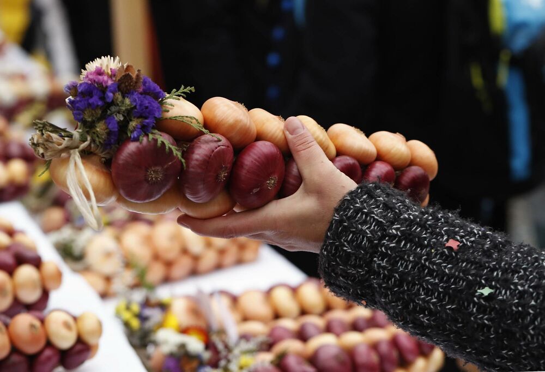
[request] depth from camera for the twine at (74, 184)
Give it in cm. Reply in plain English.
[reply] Seen from the camera, the twine at (74, 184) lies at a depth of 62.4 cm.
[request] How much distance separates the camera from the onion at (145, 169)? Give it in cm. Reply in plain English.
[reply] The camera depth at the onion at (145, 169) is 63.6 cm.
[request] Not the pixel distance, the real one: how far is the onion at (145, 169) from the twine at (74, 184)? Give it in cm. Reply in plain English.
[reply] Measured in 3D, the distance from the onion at (145, 169) to the twine at (74, 184) is 5.3 cm.
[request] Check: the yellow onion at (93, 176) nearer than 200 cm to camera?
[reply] Yes.
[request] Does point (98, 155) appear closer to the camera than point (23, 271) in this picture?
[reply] Yes.
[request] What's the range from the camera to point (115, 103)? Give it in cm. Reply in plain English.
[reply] The z-distance from the camera to point (115, 103) is 62.8 cm.
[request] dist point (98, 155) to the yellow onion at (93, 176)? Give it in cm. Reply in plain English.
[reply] The vector from point (98, 155) to the yellow onion at (93, 176) has a length of 1.9 cm.
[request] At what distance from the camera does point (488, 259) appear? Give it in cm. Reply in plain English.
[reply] The estimated depth of point (488, 259) from the camera is 62.5 cm.
